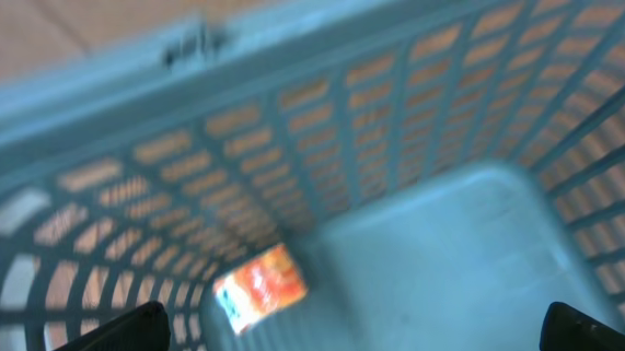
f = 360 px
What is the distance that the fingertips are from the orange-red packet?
24.6 cm
